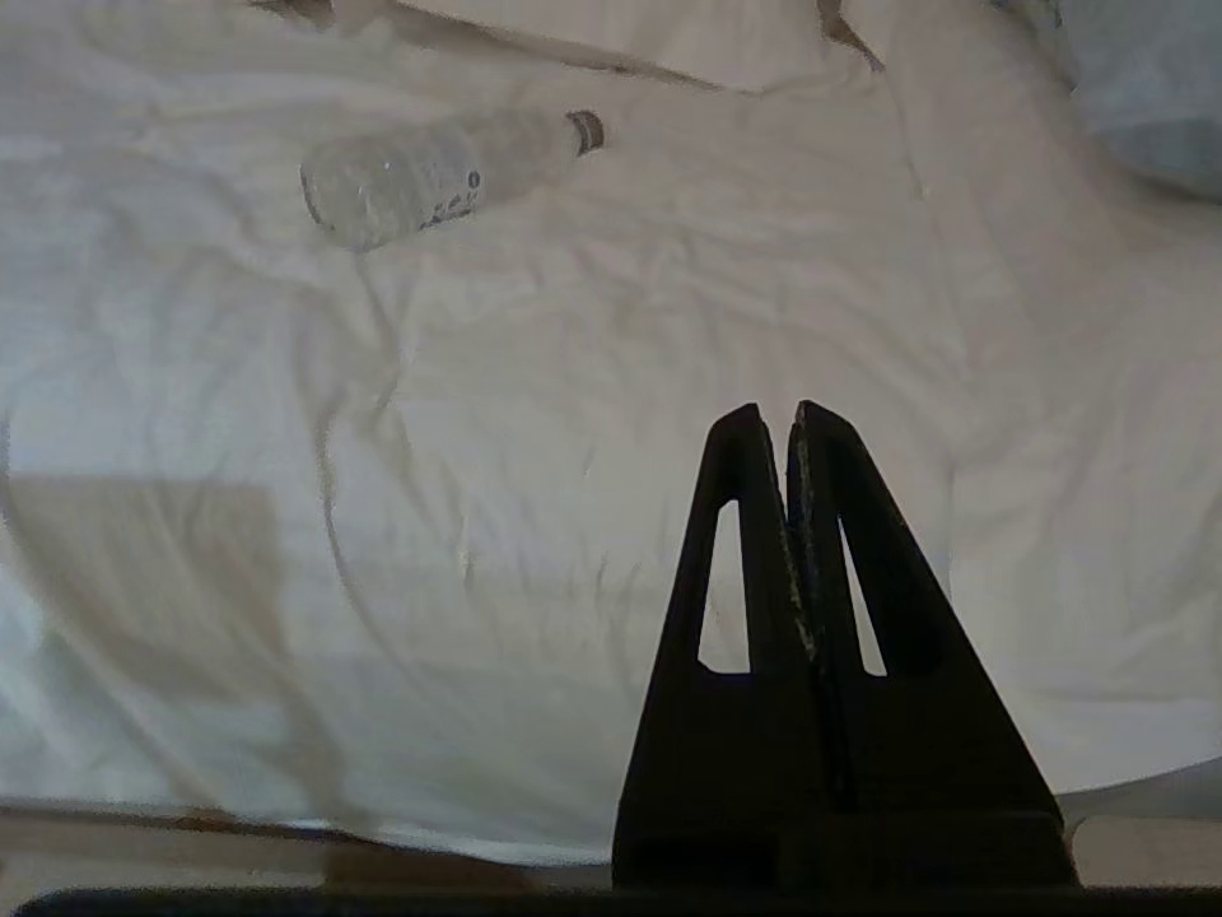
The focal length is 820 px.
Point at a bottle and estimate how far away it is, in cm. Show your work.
Position in the image: (443, 172)
Edges: (444, 118), (465, 215)
Size in pixels = sqrt((465 - 444)^2 + (215 - 118)^2) = 99 px
Physical size ≈ 6.6 cm
Distance from the camera = focal length * physical size / size in pixels = 820 * 6.6 / 99 = 54.7 cm
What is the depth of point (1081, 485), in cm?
32.9
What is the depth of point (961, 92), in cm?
60.4
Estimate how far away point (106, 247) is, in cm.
46.7
